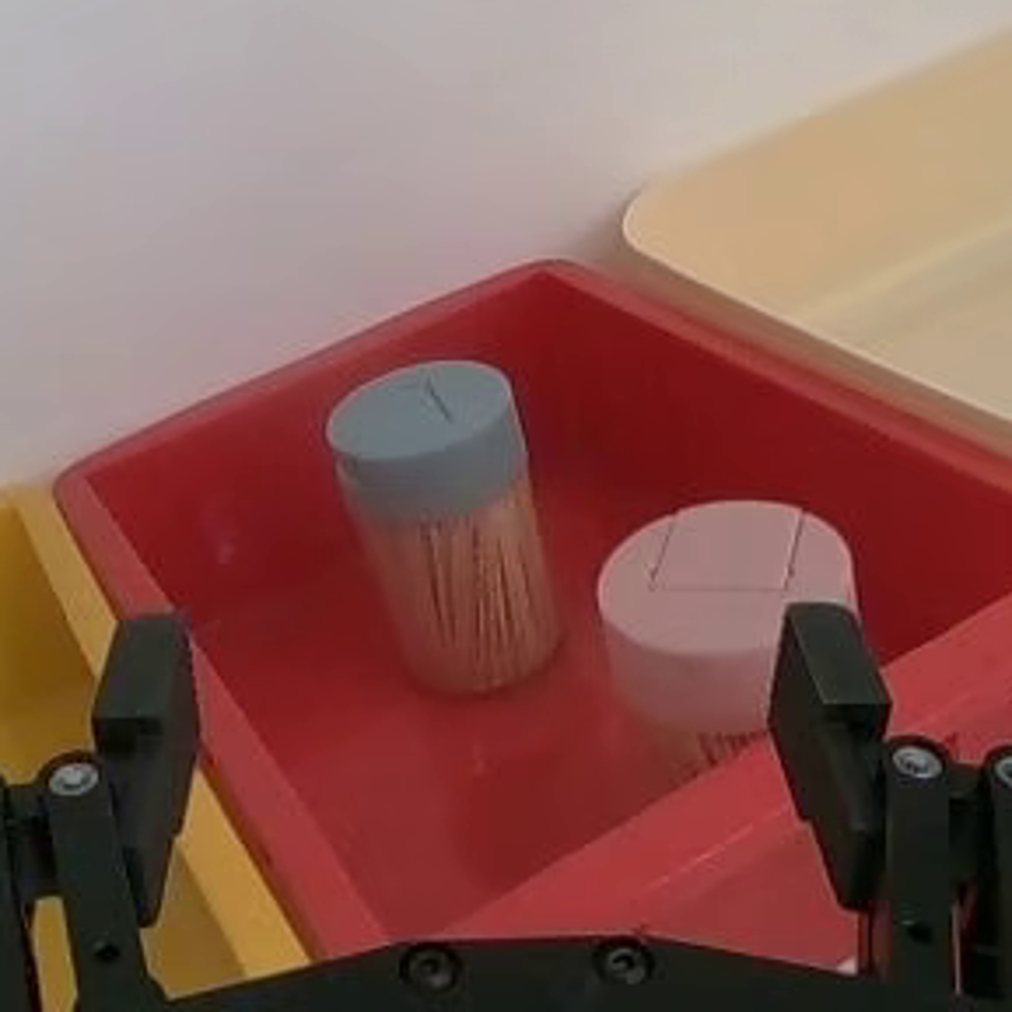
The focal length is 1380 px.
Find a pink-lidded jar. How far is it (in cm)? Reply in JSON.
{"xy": [695, 593], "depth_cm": 30.4}
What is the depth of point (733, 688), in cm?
28.9
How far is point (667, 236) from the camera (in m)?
0.503
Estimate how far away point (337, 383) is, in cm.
44.4
